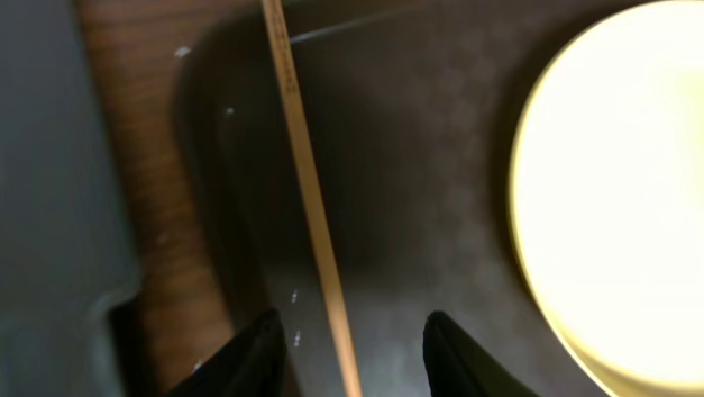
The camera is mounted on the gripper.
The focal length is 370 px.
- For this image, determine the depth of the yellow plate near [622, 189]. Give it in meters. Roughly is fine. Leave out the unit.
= 0.17
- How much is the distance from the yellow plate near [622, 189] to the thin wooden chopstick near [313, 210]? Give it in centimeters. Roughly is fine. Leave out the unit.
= 15
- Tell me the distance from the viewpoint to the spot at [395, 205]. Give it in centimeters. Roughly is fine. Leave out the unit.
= 16
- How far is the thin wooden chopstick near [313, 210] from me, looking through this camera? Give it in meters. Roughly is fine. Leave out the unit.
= 0.16
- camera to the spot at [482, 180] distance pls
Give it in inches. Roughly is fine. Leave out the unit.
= 7
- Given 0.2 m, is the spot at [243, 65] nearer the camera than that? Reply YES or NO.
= YES
